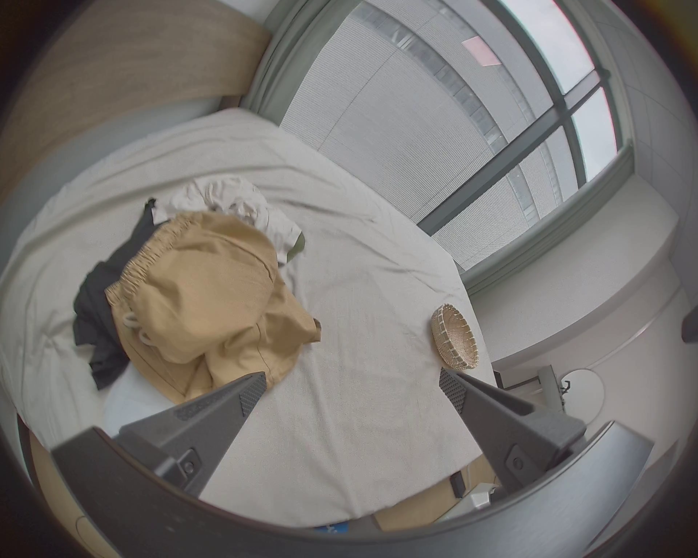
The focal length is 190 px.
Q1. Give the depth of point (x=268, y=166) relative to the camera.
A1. 58 cm.

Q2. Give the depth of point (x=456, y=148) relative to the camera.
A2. 104 cm.

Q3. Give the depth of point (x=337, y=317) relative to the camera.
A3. 44 cm.

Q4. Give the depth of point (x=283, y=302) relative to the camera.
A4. 28 cm.

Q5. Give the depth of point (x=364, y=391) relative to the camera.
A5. 37 cm.

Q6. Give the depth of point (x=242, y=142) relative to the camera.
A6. 57 cm.

